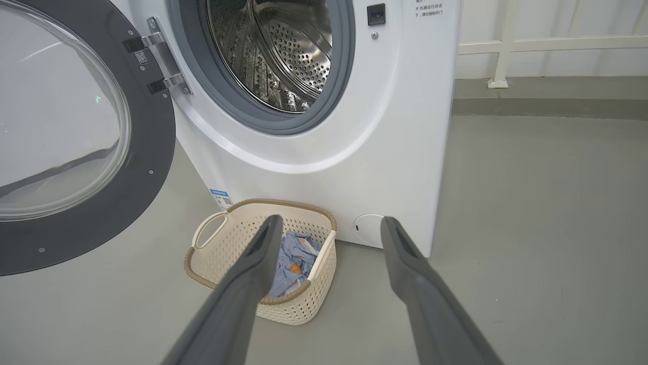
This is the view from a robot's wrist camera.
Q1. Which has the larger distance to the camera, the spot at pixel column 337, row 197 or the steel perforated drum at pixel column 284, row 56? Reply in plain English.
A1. Looking at the spot at pixel column 337, row 197 and the steel perforated drum at pixel column 284, row 56, the one further back is the steel perforated drum at pixel column 284, row 56.

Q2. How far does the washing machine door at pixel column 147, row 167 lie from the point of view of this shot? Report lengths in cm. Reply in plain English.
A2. The distance between the lens and the washing machine door at pixel column 147, row 167 is 45.7 cm.

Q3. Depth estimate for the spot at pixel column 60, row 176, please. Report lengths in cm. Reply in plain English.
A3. The spot at pixel column 60, row 176 is at a depth of 38.4 cm.

